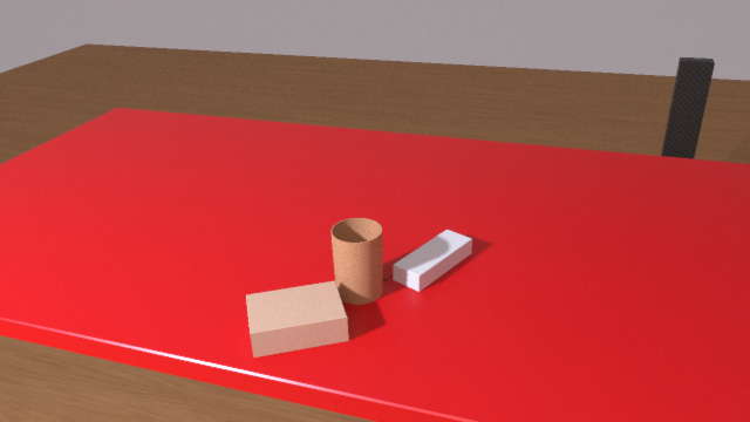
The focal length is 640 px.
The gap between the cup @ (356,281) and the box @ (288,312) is 0.8 cm.
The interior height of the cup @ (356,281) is 8.1 cm.
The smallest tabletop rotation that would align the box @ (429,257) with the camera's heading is 42°.
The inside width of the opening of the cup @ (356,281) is 5.8 cm.
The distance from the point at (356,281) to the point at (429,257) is 11.1 cm.
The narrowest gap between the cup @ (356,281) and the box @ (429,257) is 1.8 cm.
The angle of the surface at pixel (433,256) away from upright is 89°.
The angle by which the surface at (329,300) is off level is 0°.
